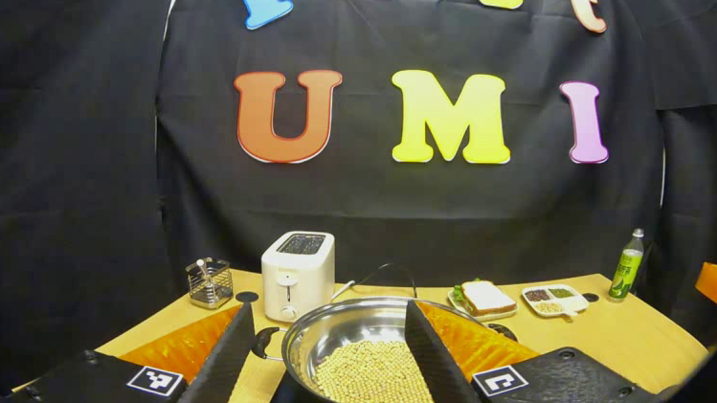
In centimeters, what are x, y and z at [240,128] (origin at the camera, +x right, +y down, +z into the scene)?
(-34.8, -24.1, 83.3)

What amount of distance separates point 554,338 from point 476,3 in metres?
1.103

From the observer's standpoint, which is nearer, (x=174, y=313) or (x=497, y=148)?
(x=174, y=313)

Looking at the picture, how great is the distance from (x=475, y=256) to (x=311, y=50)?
0.859m

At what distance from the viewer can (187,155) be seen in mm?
830

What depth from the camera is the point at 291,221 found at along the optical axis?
87.5cm

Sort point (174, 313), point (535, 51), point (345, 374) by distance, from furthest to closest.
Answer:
point (535, 51)
point (174, 313)
point (345, 374)

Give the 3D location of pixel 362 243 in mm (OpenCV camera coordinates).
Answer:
(12, 139, 876)

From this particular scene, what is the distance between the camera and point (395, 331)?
45.7cm

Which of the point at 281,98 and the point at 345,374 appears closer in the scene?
the point at 345,374

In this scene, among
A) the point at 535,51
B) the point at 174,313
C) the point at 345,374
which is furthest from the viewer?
the point at 535,51

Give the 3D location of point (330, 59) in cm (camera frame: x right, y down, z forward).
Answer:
(-7.8, -47.9, 82.0)

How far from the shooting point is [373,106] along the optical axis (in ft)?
2.723

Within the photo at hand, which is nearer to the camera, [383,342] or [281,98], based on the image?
[383,342]

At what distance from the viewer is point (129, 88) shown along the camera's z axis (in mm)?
666

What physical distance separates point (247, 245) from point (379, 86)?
674mm

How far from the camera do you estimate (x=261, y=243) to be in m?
0.890

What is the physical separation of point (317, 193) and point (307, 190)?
3.0cm

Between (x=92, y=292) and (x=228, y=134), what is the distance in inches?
26.97

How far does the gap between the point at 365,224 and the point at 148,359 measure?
793 mm

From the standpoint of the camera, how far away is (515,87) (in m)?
0.776

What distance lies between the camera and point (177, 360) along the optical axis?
0.085 metres

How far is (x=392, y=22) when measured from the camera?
0.796m
